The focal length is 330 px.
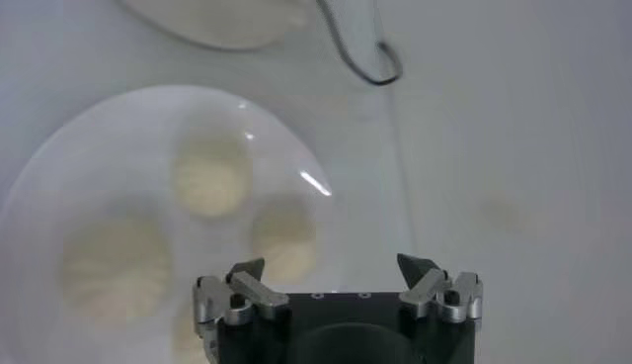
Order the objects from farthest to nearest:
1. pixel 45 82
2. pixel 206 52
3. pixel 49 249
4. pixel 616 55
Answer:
pixel 616 55
pixel 206 52
pixel 45 82
pixel 49 249

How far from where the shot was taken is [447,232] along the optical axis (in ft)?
1.659

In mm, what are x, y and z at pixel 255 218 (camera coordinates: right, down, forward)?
(-72, 34, 372)

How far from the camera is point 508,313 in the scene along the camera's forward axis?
448mm

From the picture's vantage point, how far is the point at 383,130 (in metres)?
0.545

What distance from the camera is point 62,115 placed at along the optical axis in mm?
273

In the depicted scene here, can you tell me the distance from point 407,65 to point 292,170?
29.3 centimetres

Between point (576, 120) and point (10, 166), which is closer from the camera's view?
point (10, 166)

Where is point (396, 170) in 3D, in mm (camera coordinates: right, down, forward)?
(130, -29, 545)

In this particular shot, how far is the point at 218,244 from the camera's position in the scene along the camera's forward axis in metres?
0.338

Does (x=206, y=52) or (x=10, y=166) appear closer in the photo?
(x=10, y=166)

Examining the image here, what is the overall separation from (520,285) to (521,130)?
0.707 ft

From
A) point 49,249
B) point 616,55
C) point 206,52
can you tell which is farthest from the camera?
point 616,55

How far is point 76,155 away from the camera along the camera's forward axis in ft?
0.852

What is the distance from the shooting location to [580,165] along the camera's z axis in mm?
445

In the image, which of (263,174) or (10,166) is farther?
(263,174)

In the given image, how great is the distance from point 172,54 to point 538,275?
21.04 inches

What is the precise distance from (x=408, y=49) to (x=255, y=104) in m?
0.302

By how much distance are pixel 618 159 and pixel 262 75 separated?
1.635 feet

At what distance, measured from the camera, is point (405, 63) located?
54.3cm

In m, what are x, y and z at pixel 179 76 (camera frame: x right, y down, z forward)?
(-0.152, -0.121, 0.352)

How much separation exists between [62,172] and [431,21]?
53.6 centimetres

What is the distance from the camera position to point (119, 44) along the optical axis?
1.039 feet
